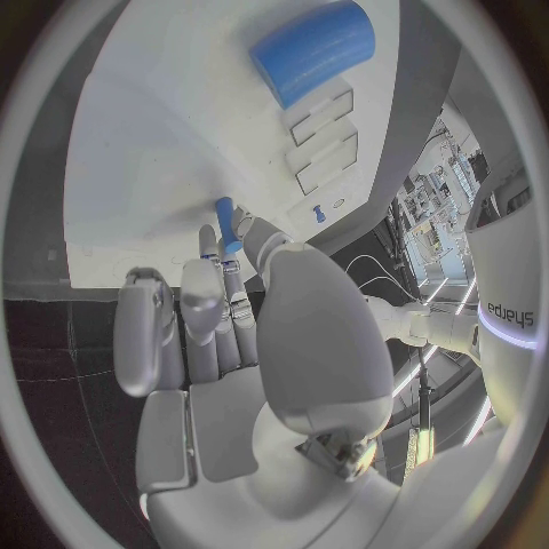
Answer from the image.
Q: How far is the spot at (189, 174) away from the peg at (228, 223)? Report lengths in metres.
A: 0.046m.
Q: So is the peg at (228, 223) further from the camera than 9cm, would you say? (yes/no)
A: Yes.
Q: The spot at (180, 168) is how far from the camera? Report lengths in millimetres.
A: 94mm.
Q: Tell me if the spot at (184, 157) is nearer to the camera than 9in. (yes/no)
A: Yes.
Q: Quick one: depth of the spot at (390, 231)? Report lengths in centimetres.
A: 61.4cm.
